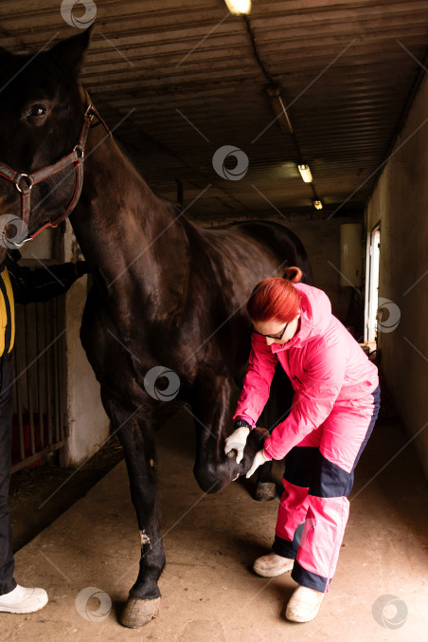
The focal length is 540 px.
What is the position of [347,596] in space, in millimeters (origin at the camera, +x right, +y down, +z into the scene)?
(563, 1159, 2248)

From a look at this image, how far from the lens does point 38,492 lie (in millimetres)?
3633

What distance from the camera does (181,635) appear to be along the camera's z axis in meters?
2.04

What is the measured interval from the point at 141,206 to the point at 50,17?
1851 mm

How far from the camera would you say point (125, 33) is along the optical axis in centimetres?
336

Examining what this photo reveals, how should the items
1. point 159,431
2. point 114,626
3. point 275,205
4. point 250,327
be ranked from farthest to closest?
point 275,205, point 159,431, point 250,327, point 114,626

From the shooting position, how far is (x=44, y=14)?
10.3ft

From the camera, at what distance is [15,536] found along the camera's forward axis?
3.08m

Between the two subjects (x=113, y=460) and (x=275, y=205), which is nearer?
(x=113, y=460)

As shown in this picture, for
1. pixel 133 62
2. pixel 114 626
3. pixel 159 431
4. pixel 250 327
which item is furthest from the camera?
pixel 159 431

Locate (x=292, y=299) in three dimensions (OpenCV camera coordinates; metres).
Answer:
(0.28, -0.08, 1.89)

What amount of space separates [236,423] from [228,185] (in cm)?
748

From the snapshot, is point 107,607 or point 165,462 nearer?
point 107,607

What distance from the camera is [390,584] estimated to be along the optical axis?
2.32 m

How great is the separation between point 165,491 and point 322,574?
152 centimetres

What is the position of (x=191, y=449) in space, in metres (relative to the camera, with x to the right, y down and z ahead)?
(-0.18, 1.01, 4.23)

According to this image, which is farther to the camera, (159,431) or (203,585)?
(159,431)

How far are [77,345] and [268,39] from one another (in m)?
2.50

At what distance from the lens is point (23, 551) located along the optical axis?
267cm

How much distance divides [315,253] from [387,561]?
11.6 meters

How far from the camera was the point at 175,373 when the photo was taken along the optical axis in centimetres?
217

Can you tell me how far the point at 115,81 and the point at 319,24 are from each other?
5.34 ft

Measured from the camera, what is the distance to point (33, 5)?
3.00m
